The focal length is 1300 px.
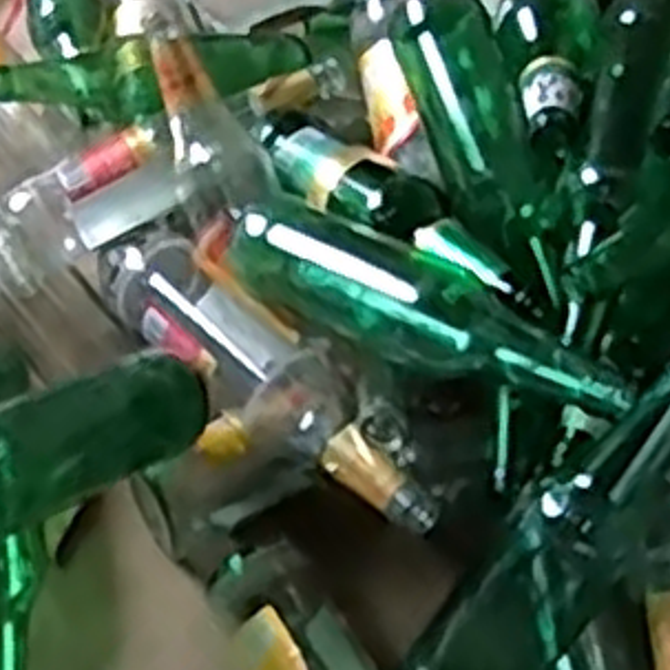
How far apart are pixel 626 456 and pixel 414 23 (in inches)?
12.98

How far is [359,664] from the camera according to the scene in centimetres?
81.1

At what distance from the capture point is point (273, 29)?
108.1 centimetres

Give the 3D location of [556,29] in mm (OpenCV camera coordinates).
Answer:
(147, -203, 866)

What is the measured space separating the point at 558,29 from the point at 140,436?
1.253ft

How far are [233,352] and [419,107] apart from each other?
0.692 feet

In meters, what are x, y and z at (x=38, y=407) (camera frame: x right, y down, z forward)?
(-0.168, 0.041, 0.732)

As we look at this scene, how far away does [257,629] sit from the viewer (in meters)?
0.78

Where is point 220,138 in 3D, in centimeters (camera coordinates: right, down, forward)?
(-8.2, -14.1, 91.8)

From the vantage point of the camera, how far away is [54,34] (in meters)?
1.07

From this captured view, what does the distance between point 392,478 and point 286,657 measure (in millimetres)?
118

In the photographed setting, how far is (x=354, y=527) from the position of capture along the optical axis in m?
0.88

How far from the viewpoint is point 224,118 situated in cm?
90.4

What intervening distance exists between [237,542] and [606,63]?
0.39m

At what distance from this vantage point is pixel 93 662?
2.676 ft

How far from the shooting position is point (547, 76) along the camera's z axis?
0.84m

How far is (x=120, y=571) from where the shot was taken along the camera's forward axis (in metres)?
0.84
